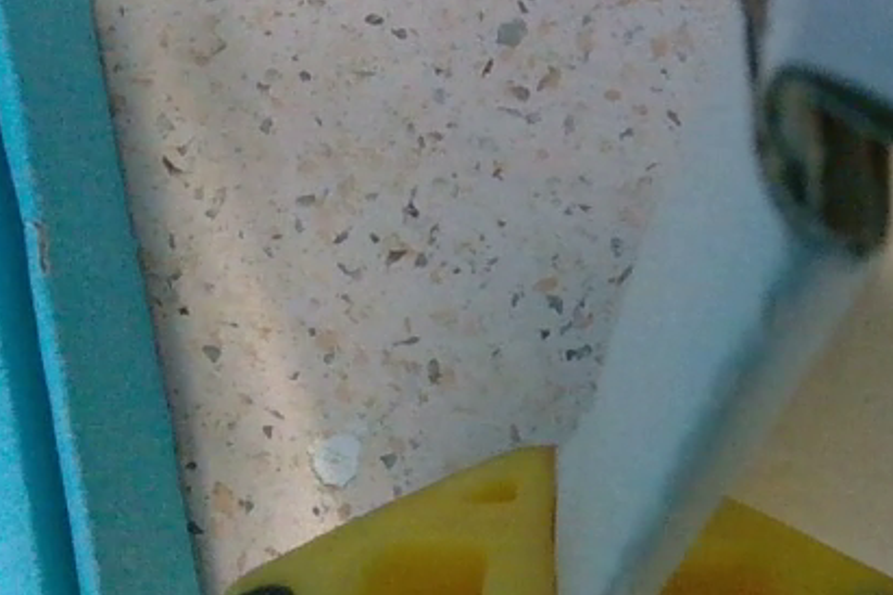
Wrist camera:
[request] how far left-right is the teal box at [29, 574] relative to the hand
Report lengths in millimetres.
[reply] left by 64mm
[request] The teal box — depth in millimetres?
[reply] 99mm
